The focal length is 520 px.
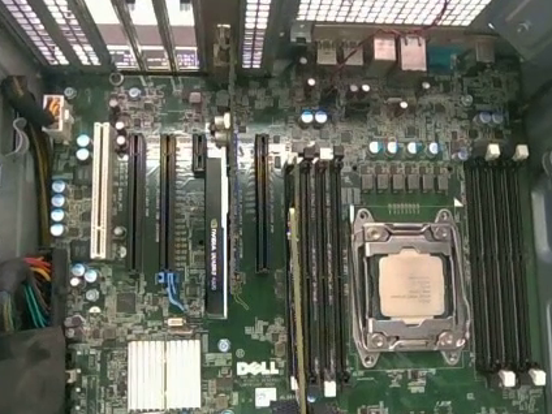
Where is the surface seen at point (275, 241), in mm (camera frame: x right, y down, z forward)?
(0, 23, 337)

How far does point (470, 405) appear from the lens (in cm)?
33.1

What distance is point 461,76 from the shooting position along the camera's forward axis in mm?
368

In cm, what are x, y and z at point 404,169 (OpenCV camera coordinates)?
(8.7, -2.5, 35.2)

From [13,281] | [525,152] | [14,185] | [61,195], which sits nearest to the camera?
[13,281]

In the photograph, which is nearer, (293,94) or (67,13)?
(67,13)

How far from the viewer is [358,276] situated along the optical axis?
0.336 metres

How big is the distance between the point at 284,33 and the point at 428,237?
0.535ft

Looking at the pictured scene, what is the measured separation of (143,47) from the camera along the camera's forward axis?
0.313 m

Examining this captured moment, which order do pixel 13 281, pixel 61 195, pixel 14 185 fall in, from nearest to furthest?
pixel 13 281 → pixel 14 185 → pixel 61 195

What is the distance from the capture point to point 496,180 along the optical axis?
35.4 centimetres

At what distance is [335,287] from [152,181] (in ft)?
0.447

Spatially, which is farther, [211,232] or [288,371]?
[288,371]

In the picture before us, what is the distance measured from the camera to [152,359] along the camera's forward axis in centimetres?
31.0

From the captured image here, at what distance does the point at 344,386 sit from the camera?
1.052 ft

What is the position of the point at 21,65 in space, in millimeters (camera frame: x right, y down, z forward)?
(-148, -82, 301)

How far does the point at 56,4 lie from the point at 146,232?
139 mm

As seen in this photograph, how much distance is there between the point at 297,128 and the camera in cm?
35.1

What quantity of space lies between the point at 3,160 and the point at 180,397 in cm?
17.0

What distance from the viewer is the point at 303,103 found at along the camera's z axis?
354mm

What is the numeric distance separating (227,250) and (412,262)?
0.444ft

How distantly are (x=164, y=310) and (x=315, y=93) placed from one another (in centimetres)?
17.6

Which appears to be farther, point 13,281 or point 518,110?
point 518,110
